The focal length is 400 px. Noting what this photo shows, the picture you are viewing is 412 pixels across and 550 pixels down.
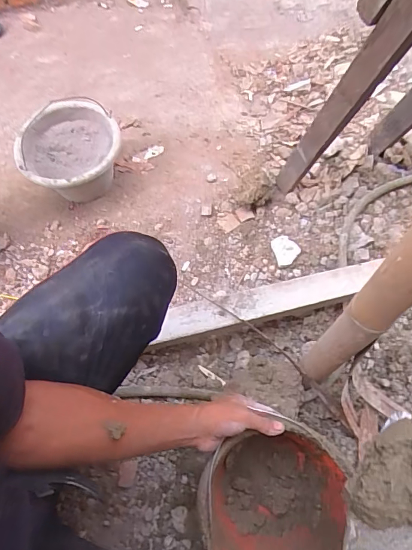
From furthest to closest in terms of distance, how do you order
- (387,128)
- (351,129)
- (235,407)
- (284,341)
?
1. (351,129)
2. (387,128)
3. (284,341)
4. (235,407)

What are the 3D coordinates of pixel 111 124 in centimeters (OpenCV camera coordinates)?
(-24.7, -39.0, 103.2)

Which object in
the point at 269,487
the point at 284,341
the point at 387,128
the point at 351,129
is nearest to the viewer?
the point at 269,487

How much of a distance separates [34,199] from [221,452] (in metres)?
0.865

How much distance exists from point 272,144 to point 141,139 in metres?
0.395

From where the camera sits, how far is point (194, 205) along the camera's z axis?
3.566ft

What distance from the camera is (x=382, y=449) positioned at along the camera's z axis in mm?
379

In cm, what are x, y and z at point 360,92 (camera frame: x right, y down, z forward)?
(26.5, -31.2, 67.8)

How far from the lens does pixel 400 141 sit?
1.110m

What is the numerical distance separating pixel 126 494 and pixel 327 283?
0.560 metres

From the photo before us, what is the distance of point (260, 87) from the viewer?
4.380 ft

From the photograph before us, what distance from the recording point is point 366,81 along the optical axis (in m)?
0.657

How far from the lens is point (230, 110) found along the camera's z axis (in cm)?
125.3

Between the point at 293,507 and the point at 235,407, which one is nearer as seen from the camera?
the point at 235,407

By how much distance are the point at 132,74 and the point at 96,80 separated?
12.2 centimetres

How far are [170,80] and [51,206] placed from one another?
57.6cm

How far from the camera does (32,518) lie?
14.20 inches

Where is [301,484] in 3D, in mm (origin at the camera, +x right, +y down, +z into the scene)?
(168, 368, 696)

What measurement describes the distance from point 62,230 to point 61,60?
2.266 feet

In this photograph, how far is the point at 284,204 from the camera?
1076mm

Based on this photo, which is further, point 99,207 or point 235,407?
point 99,207

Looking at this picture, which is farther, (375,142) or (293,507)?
(375,142)

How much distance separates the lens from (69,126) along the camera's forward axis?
1050 millimetres
